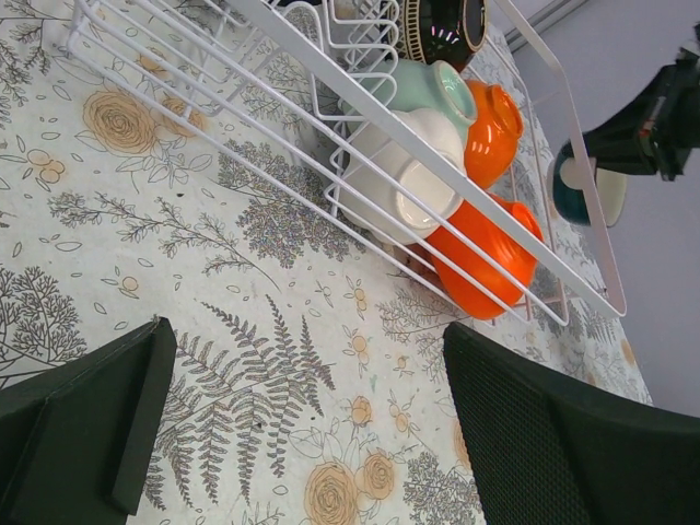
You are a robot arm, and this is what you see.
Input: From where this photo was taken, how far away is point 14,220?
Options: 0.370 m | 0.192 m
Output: 0.192 m
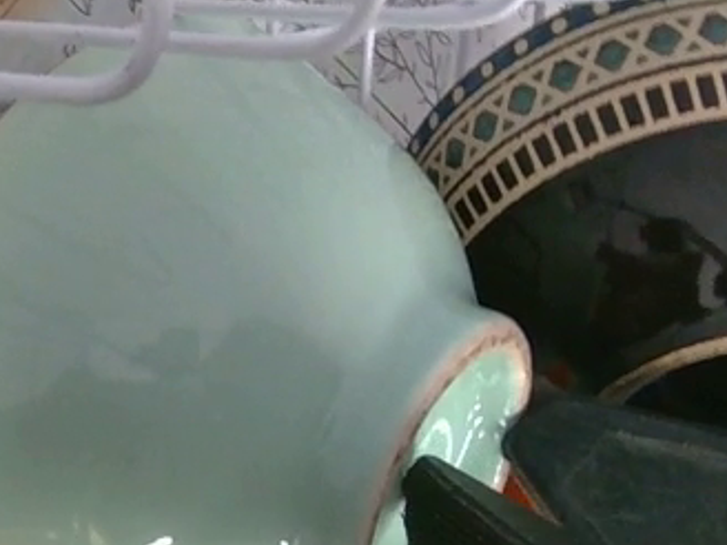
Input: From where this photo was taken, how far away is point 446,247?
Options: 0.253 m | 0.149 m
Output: 0.149 m
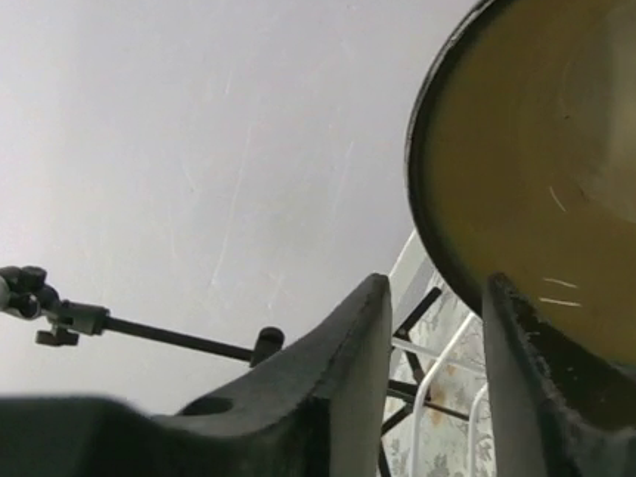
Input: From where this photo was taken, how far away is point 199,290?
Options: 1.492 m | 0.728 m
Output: 0.728 m
